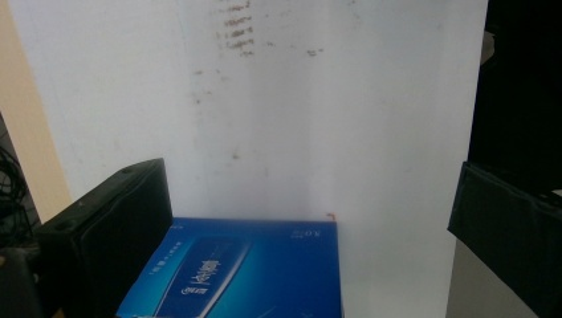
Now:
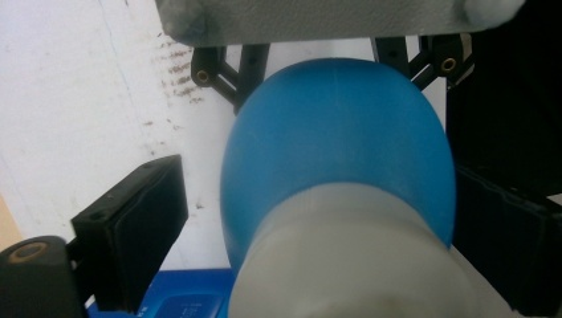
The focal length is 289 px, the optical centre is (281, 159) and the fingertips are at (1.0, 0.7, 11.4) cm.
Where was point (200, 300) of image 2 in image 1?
[231, 240]
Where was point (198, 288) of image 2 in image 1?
[227, 231]
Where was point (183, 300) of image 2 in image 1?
[215, 239]
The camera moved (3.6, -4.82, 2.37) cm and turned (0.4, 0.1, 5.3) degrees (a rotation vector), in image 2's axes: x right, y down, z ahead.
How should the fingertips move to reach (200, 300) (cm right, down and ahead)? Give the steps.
Match in image 1: (231, 240)
Lens distortion: small
Without the rotation = (231, 240) rotated by (-0.4, -0.1, -5.3) degrees = (238, 247)
Disparity in y = 247 - 300 = -53 px
Pixels from centre = 247 - 159 = 88 px
Depth = (focal length · move down - pixels from centre · move ahead) / disparity = (289 · (-4.82) - 88 · 2.37) / (-53) = (-1392.98 - 208.56) / (-53) = -1601.54 / (-53) = 30.2 cm
Right of the camera ≈ -8.5 cm
Down from the camera ≈ 14.9 cm
From the fingertips = (right, down, depth) - fingertips = (-8.5, 14.9, 30.2) - (1.0, 0.7, 11.4) = (-9.5, 14.2, 18.8) cm
Between the fingers? no
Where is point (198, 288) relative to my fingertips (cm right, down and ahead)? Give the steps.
Match in image 1: (227, 231)
Lens distortion: small
Without the rotation = (227, 231) rotated by (-0.4, -0.1, -5.3) degrees = (233, 238)
Disparity in y = 238 - 288 = -50 px
Pixels from centre = 238 - 159 = 79 px
Depth = (focal length · move down - pixels from centre · move ahead) / disparity = (289 · (-4.82) - 79 · 2.37) / (-50) = (-1392.98 - 187.23) / (-50) = -1580.21 / (-50) = 31.6 cm
Right of the camera ≈ -9.2 cm
Down from the camera ≈ 14.2 cm
From the fingertips = (right, down, depth) - fingertips = (-9.2, 14.2, 31.6) - (1.0, 0.7, 11.4) = (-10.2, 13.5, 20.2) cm
Between the fingers? no
